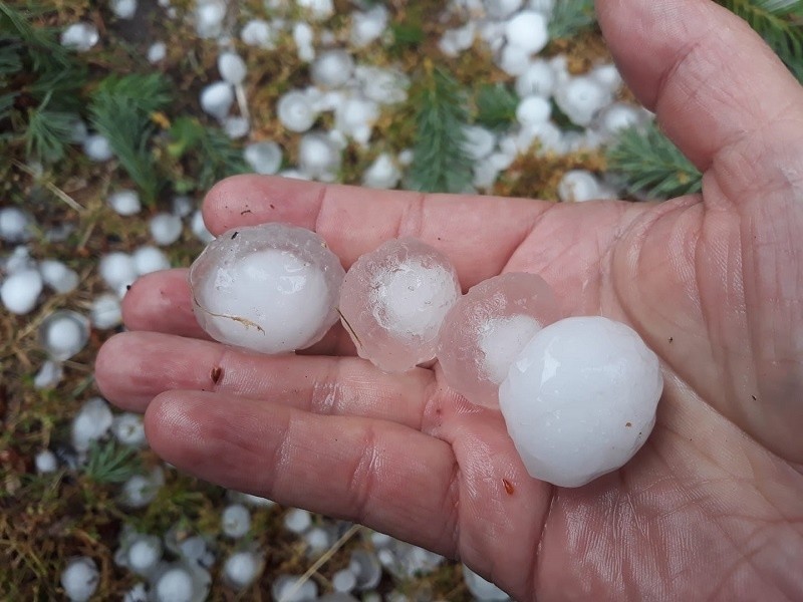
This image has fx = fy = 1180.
Input: Estimate depth: the pine branch at (440, 135).
(a) 525 mm (b) 319 mm
Output: a
